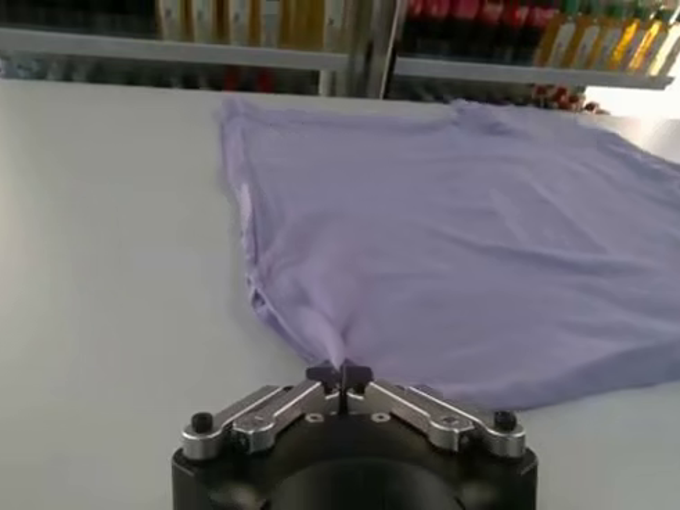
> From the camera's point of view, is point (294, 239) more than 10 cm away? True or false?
true
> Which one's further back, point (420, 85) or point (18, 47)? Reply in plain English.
Point (420, 85) sits farther back.
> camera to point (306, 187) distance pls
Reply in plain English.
39.9 cm, roughly.
